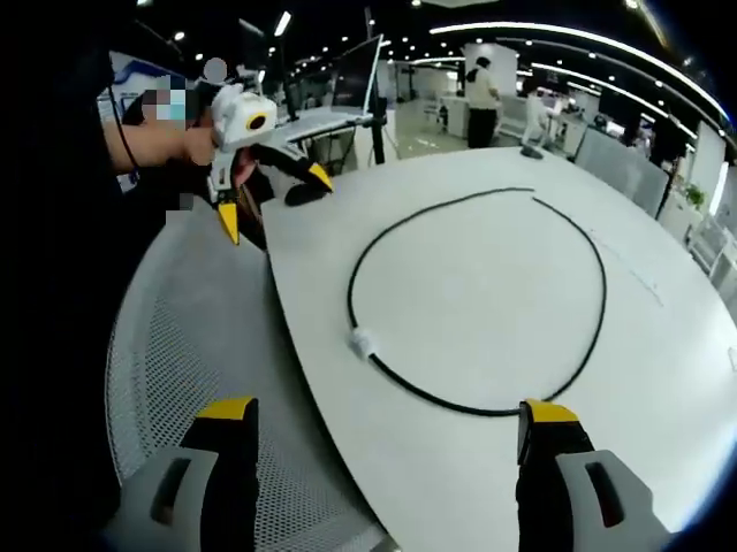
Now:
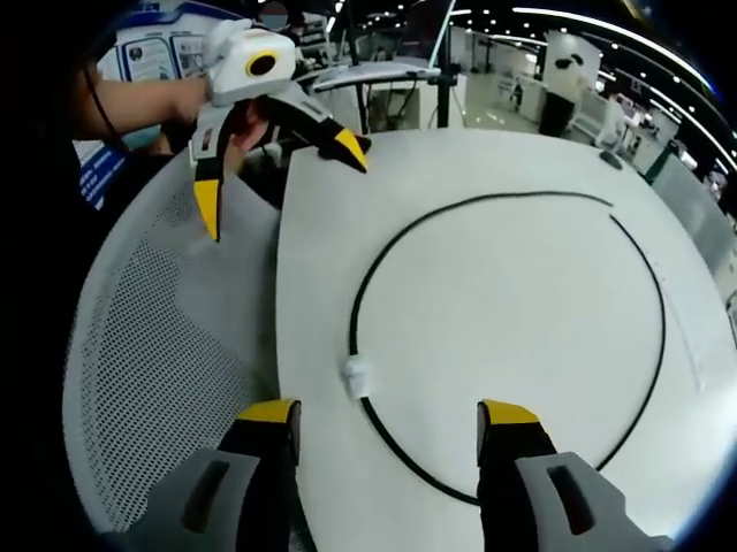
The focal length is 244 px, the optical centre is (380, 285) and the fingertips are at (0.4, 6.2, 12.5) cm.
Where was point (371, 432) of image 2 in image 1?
[383, 378]
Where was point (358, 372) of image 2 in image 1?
[362, 337]
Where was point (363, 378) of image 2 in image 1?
[367, 341]
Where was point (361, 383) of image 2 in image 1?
[366, 345]
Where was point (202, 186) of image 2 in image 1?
[226, 208]
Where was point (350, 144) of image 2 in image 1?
[320, 173]
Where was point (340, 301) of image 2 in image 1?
[336, 295]
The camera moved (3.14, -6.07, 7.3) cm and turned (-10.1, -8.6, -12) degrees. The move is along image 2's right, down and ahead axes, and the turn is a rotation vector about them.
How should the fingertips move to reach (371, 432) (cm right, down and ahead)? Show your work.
Match in image 1: (383, 378)
Lens distortion: too large to triangulate
Estimated depth ≈ 16.1 cm
Right of the camera ≈ -0.7 cm
Down from the camera ≈ 11.2 cm
Offset = (right, down, depth) - fingertips = (-0.7, 11.2, 16.1) - (0.4, 6.2, 12.5) = (-1.1, 5.0, 3.6) cm
Is that point where the fingertips would close? no
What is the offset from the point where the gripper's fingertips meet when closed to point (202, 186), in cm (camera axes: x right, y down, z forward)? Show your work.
Match in image 1: (226, 208)
Lens distortion: too large to triangulate
Estimated depth ≈ 13.4 cm
Right of the camera ≈ -13.3 cm
Down from the camera ≈ -7.4 cm
Offset = (right, down, depth) - fingertips = (-13.3, -7.4, 13.4) - (0.4, 6.2, 12.5) = (-13.7, -13.6, 0.9) cm
Is that point where the fingertips would close? no
